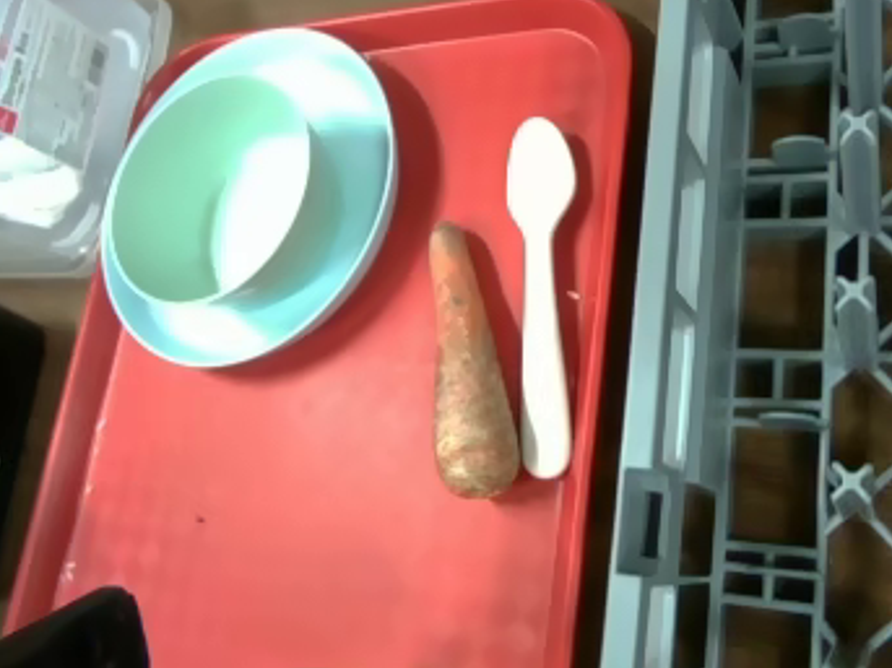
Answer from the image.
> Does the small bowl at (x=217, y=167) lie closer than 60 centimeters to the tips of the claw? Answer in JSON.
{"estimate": true}
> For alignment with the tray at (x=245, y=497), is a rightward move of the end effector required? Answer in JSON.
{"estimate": false}
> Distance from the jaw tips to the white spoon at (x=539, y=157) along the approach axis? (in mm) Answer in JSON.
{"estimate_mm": 306}
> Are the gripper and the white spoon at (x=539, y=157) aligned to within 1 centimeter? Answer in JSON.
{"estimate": false}
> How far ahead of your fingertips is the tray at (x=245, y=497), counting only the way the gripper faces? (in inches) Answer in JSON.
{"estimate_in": 10.3}
